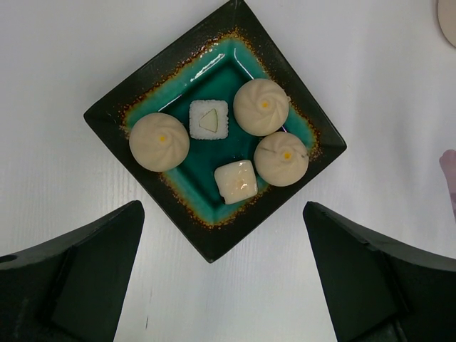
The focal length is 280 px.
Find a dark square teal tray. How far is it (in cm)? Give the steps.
Pixel: (229, 50)
Edge pixels: (159, 54), (280, 205)
Size in pixels = sqrt((280 - 159)^2 + (205 - 54)^2) = 193 px
Physical size ≈ 20.5 cm
Depth = focal length * physical size / size in pixels = 280 * 20.5 / 193 = 29.7 cm
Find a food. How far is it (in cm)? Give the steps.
Pixel: (159, 142)
Edge pixels: (138, 121), (179, 163)
Size in pixels = sqrt((179 - 138)^2 + (163 - 121)^2) = 59 px
Physical size ≈ 5.7 cm
Depth = focal length * physical size / size in pixels = 280 * 5.7 / 59 = 27.1 cm
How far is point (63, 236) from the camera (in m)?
0.10
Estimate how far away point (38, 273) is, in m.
0.07
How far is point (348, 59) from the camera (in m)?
0.33
